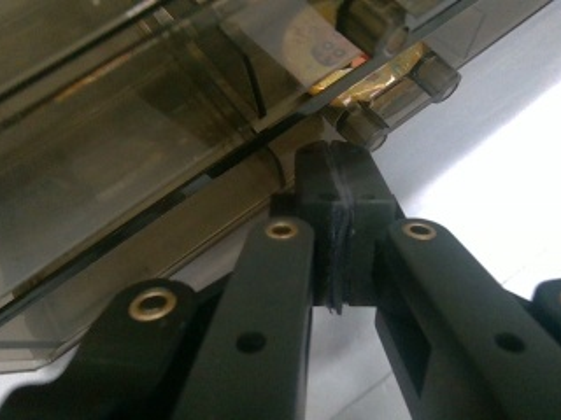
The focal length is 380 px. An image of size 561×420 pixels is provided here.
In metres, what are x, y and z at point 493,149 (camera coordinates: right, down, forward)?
(0.064, -0.018, 0.109)

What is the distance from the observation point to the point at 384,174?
11.1 cm

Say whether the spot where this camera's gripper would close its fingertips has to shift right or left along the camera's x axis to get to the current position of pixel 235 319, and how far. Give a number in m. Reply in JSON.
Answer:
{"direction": "left", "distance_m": 0.018}

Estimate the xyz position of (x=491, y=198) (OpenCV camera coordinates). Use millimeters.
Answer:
(60, -3, 105)

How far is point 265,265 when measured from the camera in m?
0.066

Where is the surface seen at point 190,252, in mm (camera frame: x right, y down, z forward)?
(-23, 11, 99)

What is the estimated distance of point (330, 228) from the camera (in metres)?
0.080

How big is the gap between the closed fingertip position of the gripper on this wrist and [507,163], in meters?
0.056

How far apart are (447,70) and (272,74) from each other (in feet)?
0.169

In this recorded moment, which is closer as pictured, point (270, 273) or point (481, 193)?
point (270, 273)

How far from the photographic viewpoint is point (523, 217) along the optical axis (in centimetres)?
10.2

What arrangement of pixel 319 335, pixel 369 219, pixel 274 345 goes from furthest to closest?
pixel 319 335, pixel 369 219, pixel 274 345

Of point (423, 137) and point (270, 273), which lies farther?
point (423, 137)

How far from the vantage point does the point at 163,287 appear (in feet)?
0.214

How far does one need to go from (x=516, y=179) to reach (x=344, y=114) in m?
0.057

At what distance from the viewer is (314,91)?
79 mm

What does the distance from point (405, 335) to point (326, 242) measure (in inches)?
0.95

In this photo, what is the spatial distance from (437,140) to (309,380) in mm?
78

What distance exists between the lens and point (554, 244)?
0.098 meters

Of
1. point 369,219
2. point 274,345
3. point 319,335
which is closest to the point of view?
point 274,345

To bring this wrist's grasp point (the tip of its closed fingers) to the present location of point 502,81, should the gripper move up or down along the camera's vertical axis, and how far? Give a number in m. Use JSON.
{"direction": "up", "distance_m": 0.036}

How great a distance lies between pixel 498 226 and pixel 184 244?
85 mm

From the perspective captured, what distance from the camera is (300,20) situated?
0.065m

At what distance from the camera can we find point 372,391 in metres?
0.093

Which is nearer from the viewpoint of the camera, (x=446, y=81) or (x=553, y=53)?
(x=446, y=81)

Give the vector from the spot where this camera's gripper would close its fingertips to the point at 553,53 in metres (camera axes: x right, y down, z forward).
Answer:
(0.077, -0.046, 0.010)
